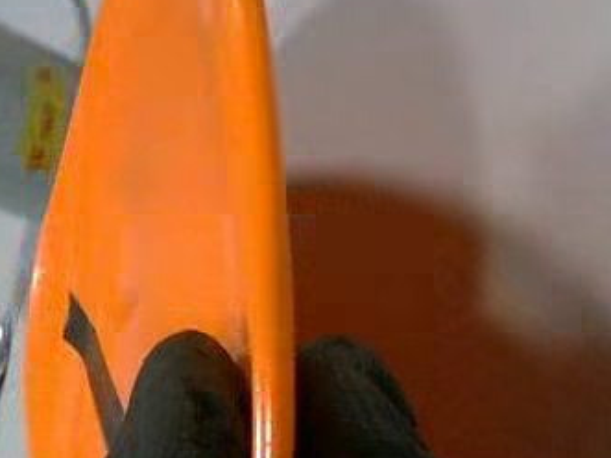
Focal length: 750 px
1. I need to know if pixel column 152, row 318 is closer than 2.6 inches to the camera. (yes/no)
no
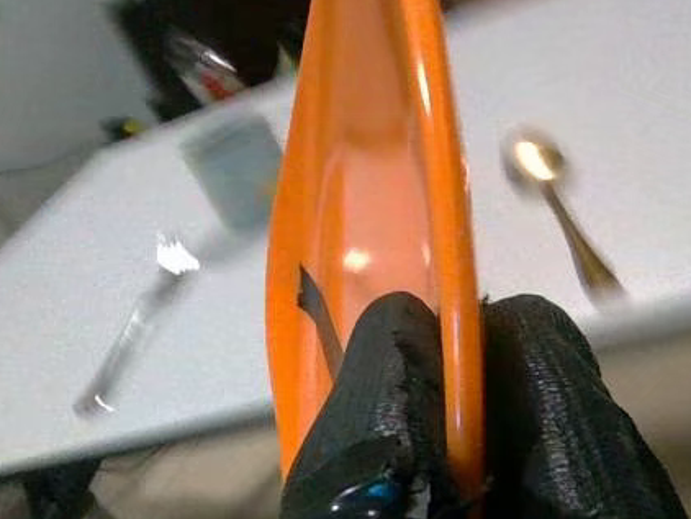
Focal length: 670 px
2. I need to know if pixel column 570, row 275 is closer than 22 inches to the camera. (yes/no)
yes
